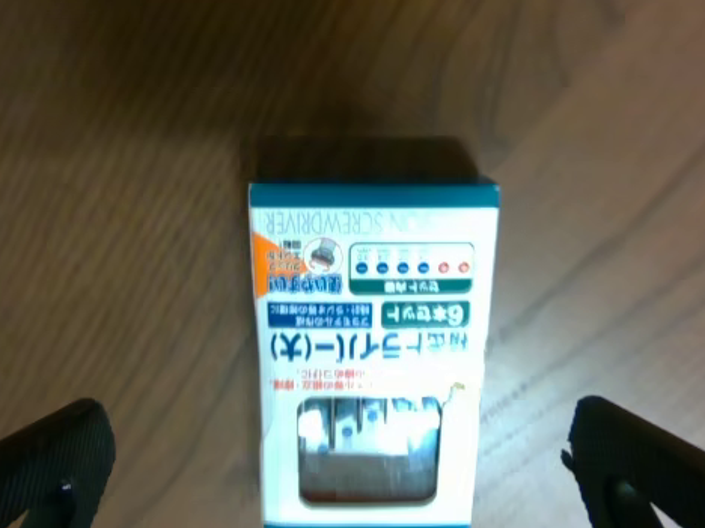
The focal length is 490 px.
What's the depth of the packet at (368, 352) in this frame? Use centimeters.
15.4
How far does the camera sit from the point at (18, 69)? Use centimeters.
15.1
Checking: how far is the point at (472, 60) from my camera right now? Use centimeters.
15.4
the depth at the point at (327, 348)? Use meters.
0.153
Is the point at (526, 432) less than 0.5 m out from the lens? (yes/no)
Yes.
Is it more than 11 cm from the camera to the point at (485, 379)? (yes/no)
Yes.
